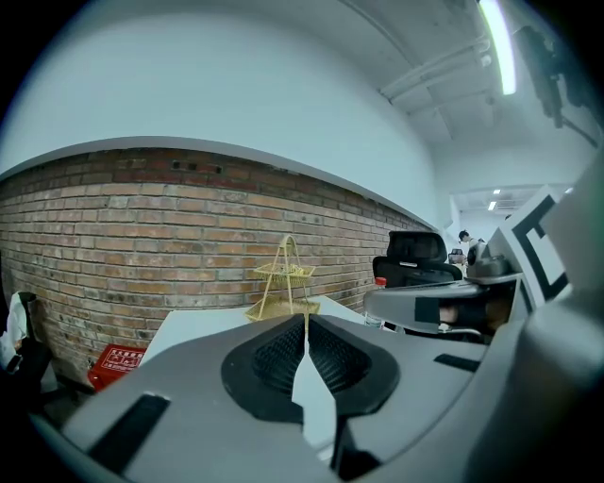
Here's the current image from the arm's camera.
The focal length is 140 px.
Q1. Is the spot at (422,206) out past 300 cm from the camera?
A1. No.

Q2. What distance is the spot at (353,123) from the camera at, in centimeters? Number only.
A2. 74.7

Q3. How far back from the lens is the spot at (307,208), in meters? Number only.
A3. 0.760

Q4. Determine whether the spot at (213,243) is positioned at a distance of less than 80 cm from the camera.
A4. Yes.

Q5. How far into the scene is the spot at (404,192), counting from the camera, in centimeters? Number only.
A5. 110.5

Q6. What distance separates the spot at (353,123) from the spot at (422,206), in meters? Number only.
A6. 1.297

